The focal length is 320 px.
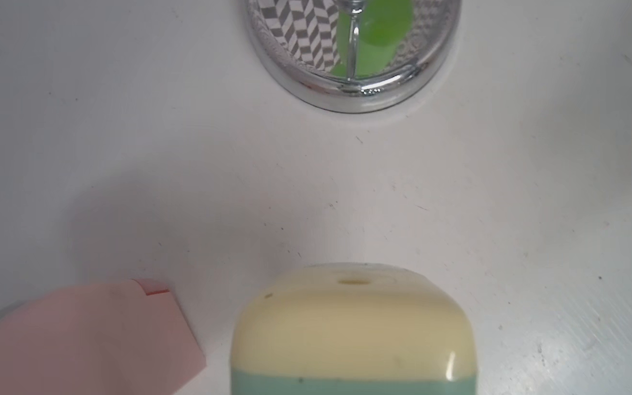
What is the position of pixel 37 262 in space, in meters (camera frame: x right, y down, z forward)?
(-0.187, 0.042, 0.221)

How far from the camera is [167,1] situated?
25.1 centimetres

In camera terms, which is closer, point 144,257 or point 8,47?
point 144,257

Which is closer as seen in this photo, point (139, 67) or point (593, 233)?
point (593, 233)

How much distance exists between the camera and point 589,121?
22.8 cm

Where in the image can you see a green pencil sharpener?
(352,365)

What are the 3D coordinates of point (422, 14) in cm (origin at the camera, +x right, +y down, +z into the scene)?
(7.3, -11.7, 22.8)

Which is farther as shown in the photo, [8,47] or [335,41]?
[8,47]

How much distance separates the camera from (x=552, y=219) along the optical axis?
0.713 ft

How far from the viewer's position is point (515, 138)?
0.227 m

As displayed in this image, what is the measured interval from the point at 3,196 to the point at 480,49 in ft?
1.148

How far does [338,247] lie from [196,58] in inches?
6.45

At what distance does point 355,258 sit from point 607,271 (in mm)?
170

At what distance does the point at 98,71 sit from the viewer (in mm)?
244

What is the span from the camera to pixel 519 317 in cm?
20.8

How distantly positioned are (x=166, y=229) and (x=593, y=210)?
11.52 inches

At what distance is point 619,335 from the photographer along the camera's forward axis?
0.670 feet

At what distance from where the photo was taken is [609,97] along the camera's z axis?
23.0 centimetres
